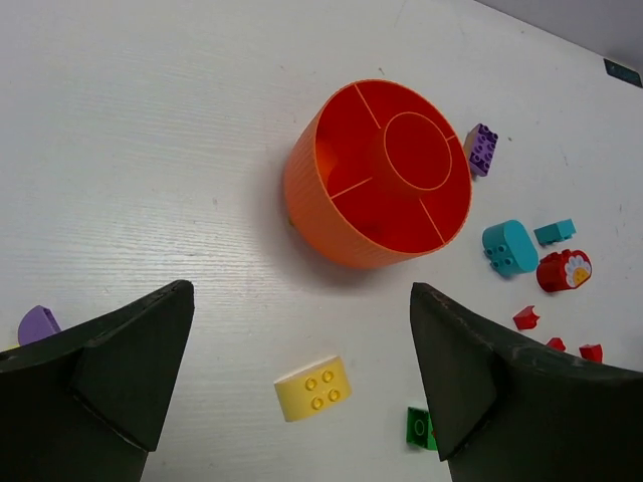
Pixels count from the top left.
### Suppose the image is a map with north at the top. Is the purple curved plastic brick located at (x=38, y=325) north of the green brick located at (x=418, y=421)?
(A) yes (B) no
(A) yes

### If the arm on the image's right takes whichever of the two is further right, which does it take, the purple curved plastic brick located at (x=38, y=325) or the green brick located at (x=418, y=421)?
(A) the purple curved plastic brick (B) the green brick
(B) the green brick

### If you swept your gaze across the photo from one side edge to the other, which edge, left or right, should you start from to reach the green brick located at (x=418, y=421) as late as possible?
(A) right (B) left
(B) left

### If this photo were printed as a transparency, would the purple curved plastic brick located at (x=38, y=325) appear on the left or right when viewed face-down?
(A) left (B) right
(B) right

